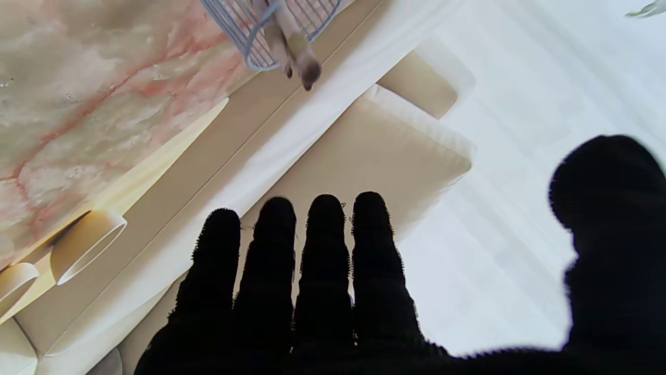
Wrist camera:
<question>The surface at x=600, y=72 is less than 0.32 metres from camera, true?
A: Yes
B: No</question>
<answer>B</answer>
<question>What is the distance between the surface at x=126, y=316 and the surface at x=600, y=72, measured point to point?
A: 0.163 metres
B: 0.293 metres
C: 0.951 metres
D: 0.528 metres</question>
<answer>C</answer>
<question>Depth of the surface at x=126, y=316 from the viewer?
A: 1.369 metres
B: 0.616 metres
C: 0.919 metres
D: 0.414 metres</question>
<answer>D</answer>
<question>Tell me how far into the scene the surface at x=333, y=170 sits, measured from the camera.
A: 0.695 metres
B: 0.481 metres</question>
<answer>B</answer>
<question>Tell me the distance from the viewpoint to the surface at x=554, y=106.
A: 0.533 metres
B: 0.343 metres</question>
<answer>A</answer>
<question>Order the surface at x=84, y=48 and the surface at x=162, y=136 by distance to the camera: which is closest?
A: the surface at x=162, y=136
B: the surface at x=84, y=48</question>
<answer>B</answer>
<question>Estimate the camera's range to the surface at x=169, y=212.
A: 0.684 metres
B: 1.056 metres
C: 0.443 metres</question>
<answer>C</answer>
